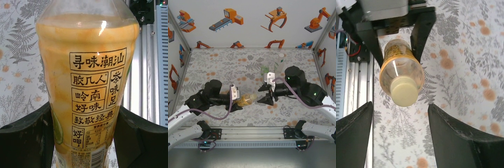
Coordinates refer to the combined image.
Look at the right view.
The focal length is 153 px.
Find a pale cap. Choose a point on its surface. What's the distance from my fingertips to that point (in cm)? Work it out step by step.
Where the fingertips would meet: pixel (400, 106), depth ~ 14.9 cm
Pale cap: pixel (403, 91), depth ~ 16.3 cm
Ahead = object depth - fingertip depth = 16.3 - 14.9 = 1.4 cm
Right of the fingertips ~ 0.4 cm
Down from the fingertips ~ -1.4 cm
Distance = sqrt(ahead**2 + right**2 + down**2) = sqrt(1.4**2 + 0.4**2 + (-1.4)**2) = 2.0 cm
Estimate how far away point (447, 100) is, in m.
0.492
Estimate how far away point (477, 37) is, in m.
0.581
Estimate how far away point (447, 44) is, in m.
0.564
